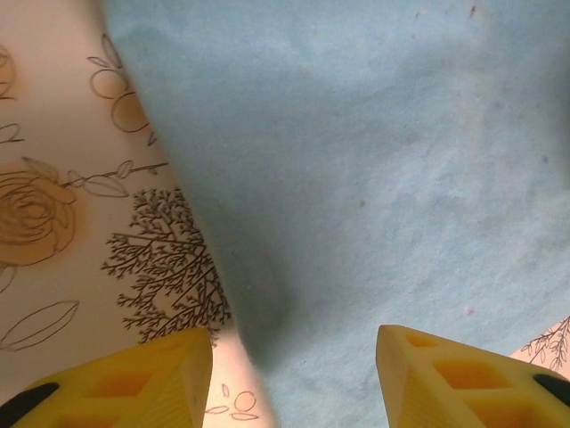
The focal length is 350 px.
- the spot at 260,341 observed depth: 12 centimeters
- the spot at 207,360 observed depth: 9 centimeters
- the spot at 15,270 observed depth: 9 centimeters
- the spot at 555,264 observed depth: 16 centimeters
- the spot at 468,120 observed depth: 14 centimeters
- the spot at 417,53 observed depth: 13 centimeters
